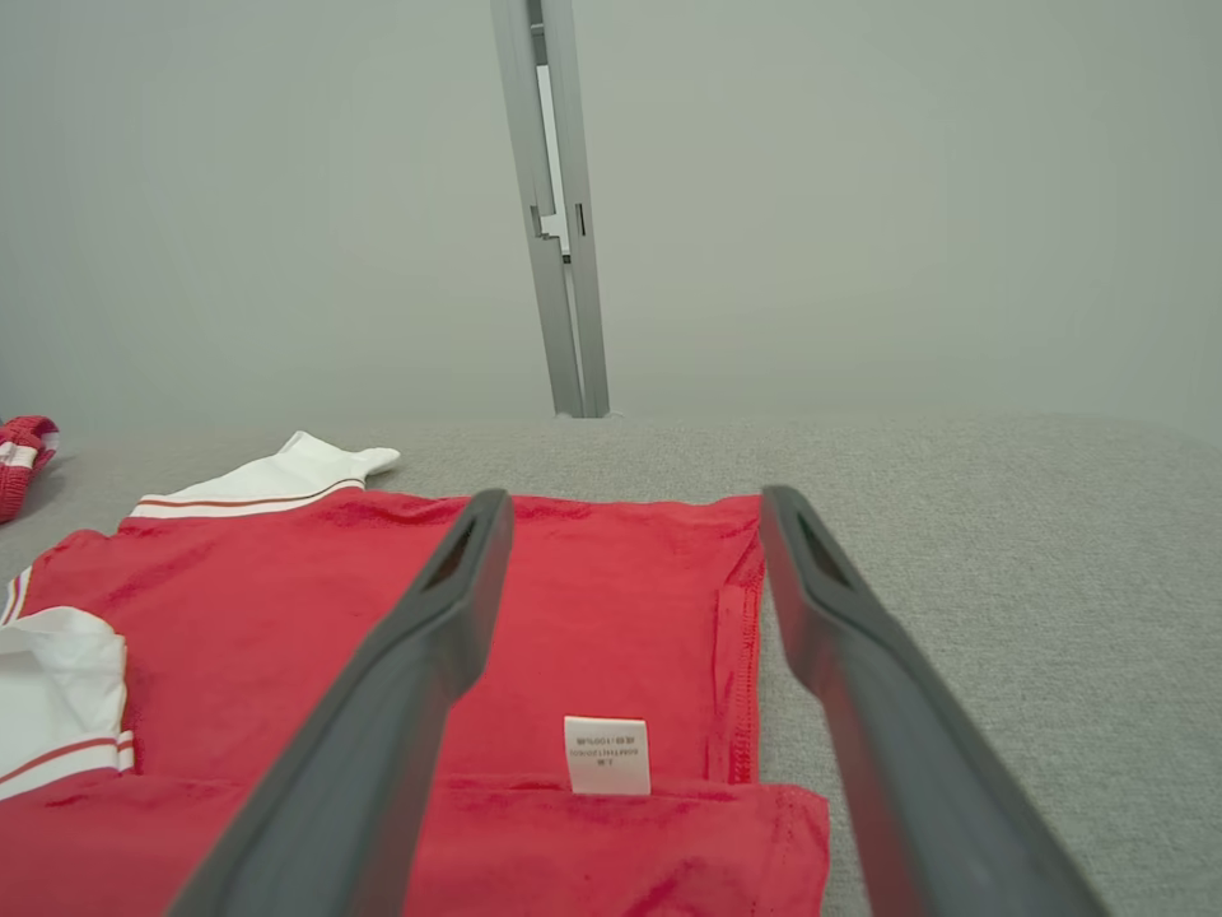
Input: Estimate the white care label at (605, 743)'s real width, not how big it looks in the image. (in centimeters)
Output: 2.6
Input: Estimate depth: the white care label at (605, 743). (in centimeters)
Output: 19.8
